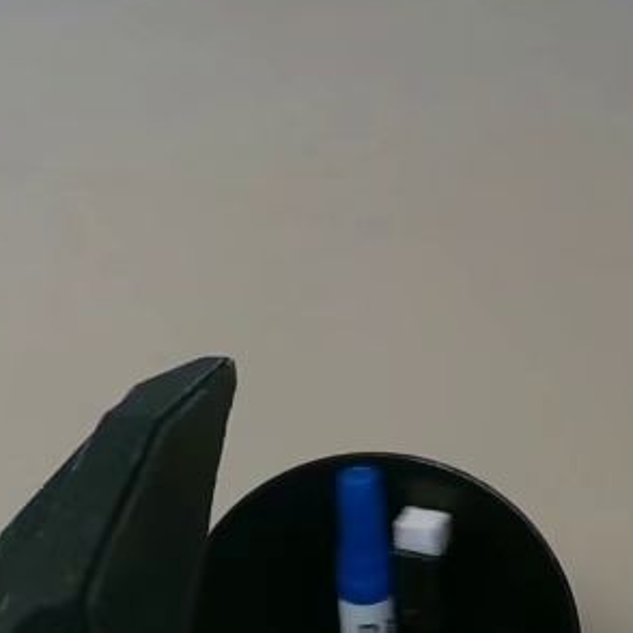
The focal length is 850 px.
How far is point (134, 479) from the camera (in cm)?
9.0
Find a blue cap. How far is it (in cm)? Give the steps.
Position in the image: (360, 558)
Edge pixels: (363, 466), (363, 603)
Size in the image = 603 − 466 = 137 px
Physical size ≈ 3.3 cm
Distance = focal length × physical size ÷ size in the image = 850 × 3.3 ÷ 137 = 20.5 cm
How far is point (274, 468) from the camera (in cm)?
34.7
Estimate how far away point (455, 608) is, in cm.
21.2
